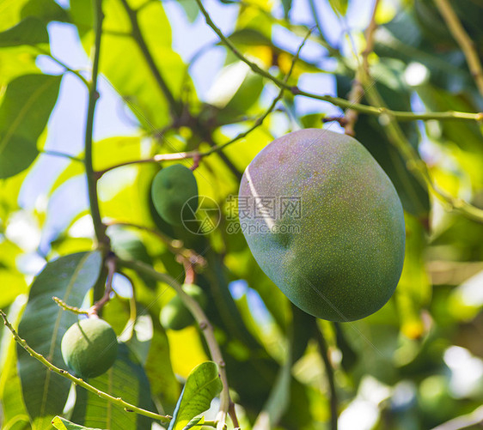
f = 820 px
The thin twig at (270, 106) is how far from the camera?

About 0.510 m

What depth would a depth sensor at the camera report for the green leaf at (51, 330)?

About 0.508 m

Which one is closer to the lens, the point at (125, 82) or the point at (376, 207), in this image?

The point at (376, 207)

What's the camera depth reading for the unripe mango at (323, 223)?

About 0.452 m

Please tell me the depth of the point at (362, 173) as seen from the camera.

About 0.476 m

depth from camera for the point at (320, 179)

About 0.464 m

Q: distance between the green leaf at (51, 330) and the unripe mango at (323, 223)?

About 0.184 m

